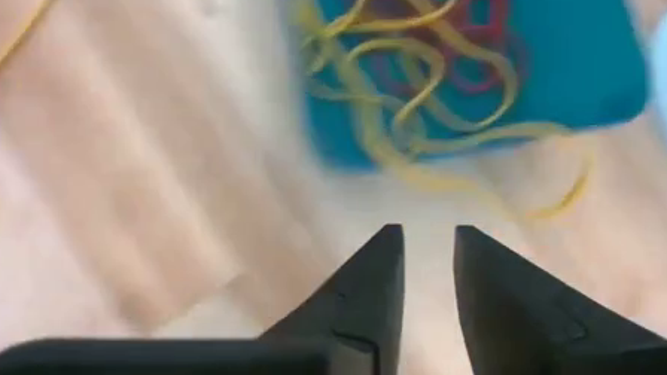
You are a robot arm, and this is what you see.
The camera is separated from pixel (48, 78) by 20.2 centimeters.
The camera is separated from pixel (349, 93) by 21.4 centimeters.
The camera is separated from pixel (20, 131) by 19.8 centimeters.
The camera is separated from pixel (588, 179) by 22.9 centimeters.
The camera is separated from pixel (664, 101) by 23.0 centimeters.
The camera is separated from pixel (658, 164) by 23.5 centimeters.
